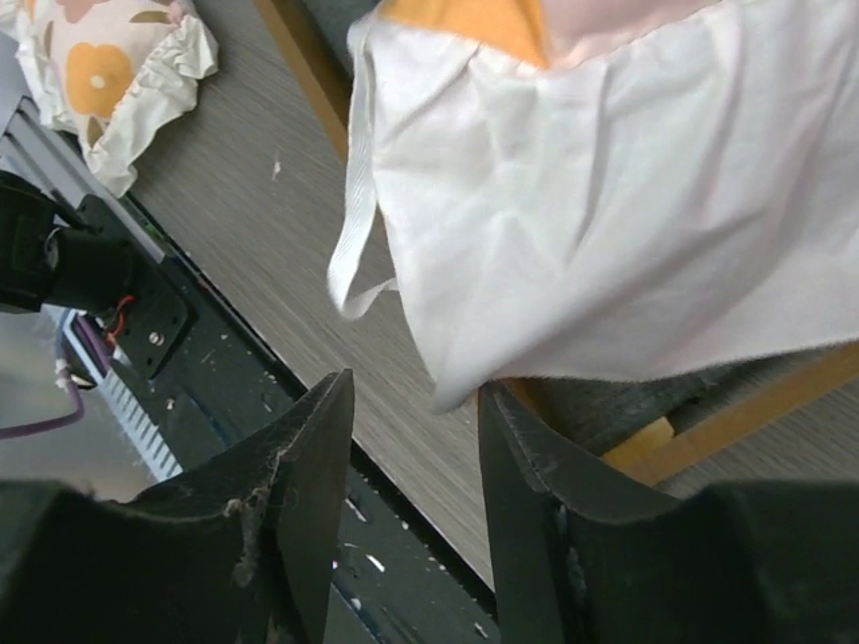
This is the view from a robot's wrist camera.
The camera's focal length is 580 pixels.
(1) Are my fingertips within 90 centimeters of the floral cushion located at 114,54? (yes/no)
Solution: yes
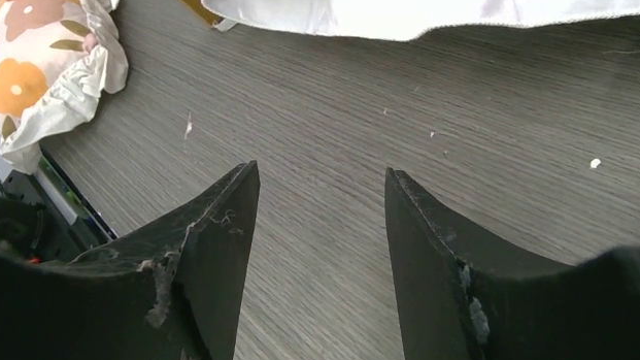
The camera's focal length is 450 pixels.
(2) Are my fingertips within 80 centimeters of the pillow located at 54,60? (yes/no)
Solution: yes
